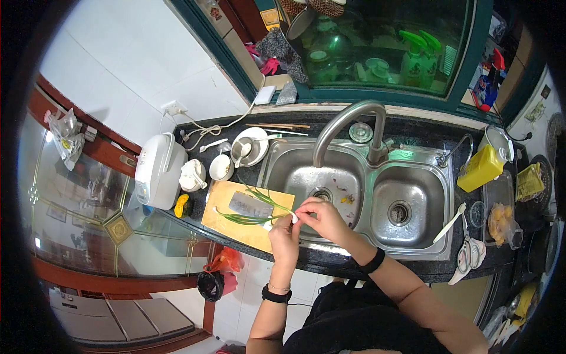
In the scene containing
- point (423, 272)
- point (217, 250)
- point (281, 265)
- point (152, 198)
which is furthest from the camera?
point (217, 250)

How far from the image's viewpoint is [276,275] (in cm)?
33.9

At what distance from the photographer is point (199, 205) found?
2.325 feet

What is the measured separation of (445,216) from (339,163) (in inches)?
18.16

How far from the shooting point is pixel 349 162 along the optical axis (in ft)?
2.176

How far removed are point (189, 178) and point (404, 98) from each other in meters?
0.869

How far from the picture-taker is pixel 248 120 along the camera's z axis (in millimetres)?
747

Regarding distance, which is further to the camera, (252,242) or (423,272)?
(252,242)

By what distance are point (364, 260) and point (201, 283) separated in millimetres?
1335

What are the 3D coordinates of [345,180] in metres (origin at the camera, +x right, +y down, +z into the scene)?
(0.220, 0.019, 0.752)

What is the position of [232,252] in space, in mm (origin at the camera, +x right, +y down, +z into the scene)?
(-509, 637, 1339)

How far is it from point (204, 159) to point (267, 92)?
43.8 cm

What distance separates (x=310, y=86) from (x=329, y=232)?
468mm

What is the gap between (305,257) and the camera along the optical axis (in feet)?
1.735

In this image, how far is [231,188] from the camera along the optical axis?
26.22 inches

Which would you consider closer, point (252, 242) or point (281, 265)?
point (281, 265)

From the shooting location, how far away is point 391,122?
0.559 metres

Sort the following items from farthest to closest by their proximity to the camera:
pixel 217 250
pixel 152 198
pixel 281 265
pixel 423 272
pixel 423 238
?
pixel 217 250 > pixel 152 198 > pixel 423 238 > pixel 423 272 > pixel 281 265

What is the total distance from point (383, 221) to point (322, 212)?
43.7cm

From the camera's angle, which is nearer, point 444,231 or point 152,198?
point 444,231

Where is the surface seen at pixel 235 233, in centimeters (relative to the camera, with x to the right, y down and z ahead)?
(-21.1, 21.2, 61.2)

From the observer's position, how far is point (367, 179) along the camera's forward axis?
1.880 ft

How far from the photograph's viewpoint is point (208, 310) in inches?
48.33
